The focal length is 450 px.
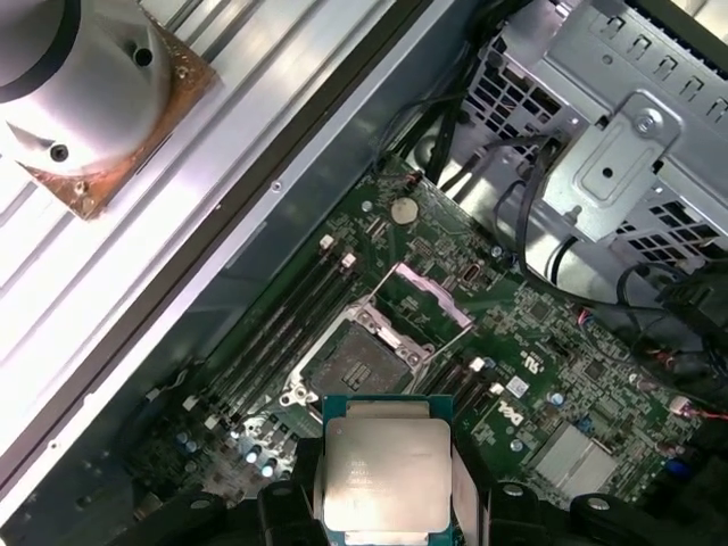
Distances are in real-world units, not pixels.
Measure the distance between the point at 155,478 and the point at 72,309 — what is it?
0.147 meters

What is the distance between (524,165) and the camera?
0.345 meters

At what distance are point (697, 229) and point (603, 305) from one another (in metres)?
0.076

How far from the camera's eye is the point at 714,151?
252 millimetres

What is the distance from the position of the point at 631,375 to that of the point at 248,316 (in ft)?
0.926

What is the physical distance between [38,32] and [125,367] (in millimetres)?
201

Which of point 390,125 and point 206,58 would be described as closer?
point 390,125

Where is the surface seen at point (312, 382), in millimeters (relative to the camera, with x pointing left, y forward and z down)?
(35, 324, 75)

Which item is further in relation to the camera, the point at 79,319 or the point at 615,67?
the point at 79,319

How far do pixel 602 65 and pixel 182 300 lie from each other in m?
0.258

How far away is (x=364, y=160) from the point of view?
0.308 meters

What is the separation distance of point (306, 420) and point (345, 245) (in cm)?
13.0

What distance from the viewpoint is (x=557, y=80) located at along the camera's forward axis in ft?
0.843

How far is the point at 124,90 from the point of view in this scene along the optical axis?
0.310 meters

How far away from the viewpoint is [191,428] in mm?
325

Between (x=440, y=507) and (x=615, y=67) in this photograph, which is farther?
(x=615, y=67)

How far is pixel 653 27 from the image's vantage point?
0.255m

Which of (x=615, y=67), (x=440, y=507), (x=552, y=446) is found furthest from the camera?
(x=552, y=446)

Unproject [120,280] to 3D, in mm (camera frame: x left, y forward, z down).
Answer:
(191, 355, 2)

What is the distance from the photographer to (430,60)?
0.273 m

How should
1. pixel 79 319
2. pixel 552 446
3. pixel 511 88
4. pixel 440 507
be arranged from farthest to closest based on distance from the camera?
1. pixel 79 319
2. pixel 552 446
3. pixel 511 88
4. pixel 440 507

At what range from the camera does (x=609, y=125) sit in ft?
0.831

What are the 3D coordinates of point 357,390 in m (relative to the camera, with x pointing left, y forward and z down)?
(0.003, 0.322, 0.080)
